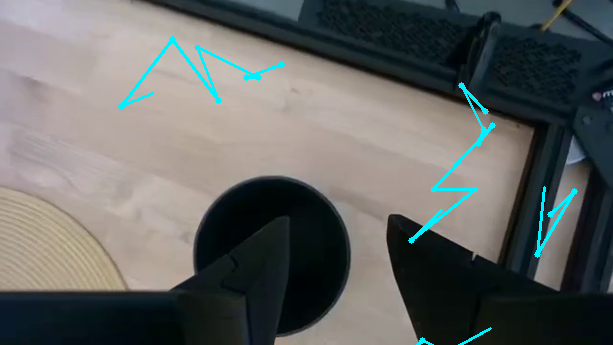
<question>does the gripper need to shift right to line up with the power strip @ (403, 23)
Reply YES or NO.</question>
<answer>YES.</answer>
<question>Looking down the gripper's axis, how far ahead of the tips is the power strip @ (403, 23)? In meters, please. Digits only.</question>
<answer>0.225</answer>
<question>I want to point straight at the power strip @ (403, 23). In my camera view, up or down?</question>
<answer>up</answer>
